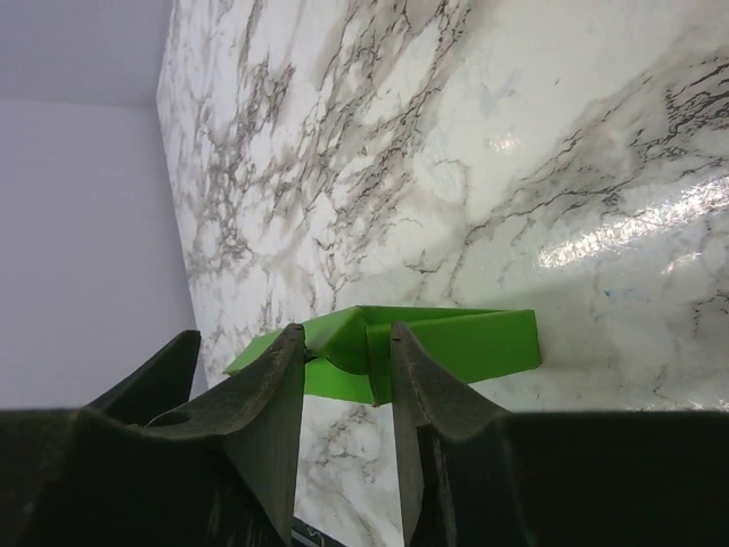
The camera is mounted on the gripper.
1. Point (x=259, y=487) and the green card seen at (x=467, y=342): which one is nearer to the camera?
Point (x=259, y=487) sits closer.
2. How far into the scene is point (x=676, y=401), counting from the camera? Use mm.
The camera is 143 millimeters from point (x=676, y=401).
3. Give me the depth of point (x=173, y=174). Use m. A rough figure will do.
Roughly 0.79 meters.
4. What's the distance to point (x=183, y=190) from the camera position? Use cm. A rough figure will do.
Close to 73 centimeters.
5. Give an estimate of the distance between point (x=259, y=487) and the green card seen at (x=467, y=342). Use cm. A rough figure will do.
I get 11 centimeters.
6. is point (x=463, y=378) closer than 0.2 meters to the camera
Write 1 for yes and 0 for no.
1
